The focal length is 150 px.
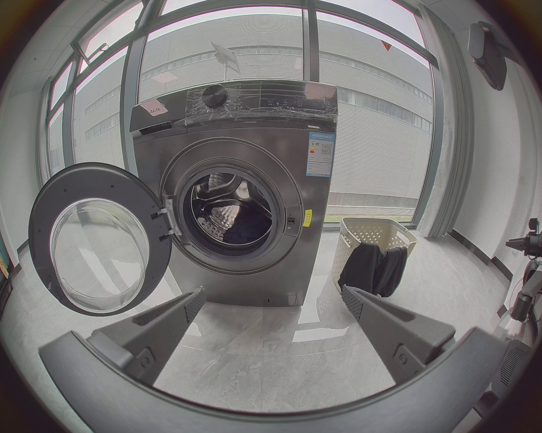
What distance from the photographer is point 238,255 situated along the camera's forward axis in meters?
0.49

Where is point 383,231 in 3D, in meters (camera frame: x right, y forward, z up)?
(0.673, 0.740, -0.092)

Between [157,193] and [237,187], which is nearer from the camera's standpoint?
[157,193]

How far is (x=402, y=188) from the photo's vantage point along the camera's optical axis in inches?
46.81

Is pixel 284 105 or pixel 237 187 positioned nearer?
pixel 284 105

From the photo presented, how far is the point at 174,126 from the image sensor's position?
0.988 feet

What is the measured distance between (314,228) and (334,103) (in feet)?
1.12

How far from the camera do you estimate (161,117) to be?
283mm

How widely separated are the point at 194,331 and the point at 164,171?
0.64m

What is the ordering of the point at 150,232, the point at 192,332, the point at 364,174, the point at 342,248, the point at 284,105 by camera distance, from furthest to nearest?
the point at 364,174
the point at 342,248
the point at 192,332
the point at 150,232
the point at 284,105

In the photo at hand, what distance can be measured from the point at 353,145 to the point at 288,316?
4.174 feet

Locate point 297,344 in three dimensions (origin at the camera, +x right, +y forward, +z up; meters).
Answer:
(0.105, 0.463, -0.517)

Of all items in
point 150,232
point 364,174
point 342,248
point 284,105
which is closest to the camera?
point 284,105

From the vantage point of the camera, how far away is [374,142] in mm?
1007

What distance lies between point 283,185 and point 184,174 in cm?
28.0

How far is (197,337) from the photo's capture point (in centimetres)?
46.3

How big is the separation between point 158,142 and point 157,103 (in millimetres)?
112

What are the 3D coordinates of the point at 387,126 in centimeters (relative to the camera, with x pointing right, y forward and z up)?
(102.3, 93.6, 78.9)

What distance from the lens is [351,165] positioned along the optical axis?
3.604ft

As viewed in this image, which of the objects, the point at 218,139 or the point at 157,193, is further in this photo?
the point at 157,193

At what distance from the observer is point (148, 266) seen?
36.5 centimetres

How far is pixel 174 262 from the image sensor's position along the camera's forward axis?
0.51 meters

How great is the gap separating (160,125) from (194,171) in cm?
16.5
